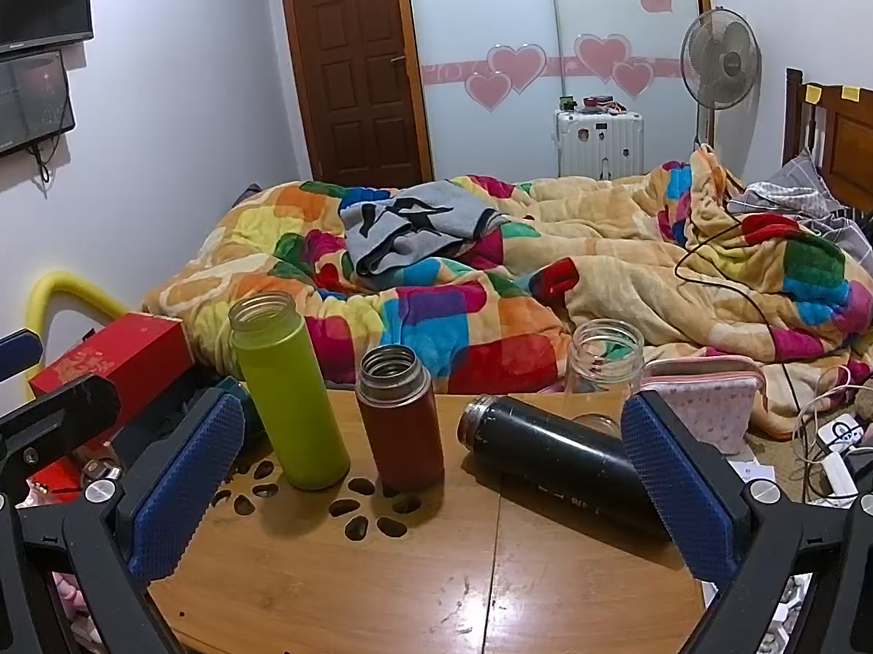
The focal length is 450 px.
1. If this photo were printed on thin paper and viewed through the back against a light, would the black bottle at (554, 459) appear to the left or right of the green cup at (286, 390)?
left
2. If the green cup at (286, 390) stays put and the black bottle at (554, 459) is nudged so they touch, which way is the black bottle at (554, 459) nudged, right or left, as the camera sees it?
left
